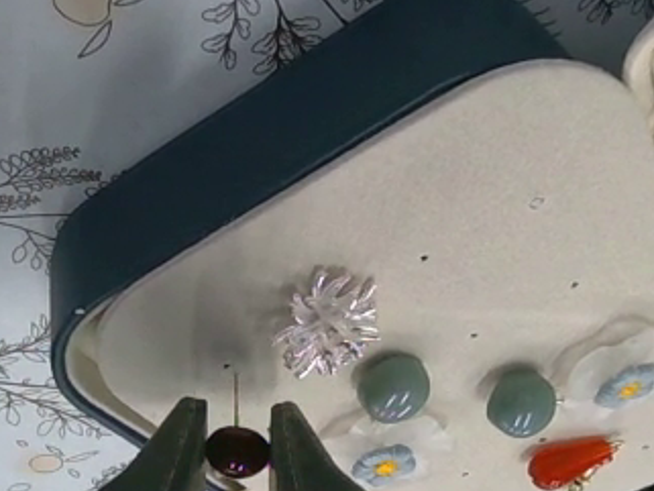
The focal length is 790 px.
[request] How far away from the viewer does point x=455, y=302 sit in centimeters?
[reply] 14.9 centimetres
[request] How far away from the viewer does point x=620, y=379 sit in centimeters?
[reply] 16.6 centimetres
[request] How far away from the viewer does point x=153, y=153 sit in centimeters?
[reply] 14.8 centimetres
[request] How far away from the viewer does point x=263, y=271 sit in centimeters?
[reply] 13.2 centimetres
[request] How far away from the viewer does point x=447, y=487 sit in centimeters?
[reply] 19.8 centimetres
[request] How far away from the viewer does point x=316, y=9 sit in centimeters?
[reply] 14.0 centimetres
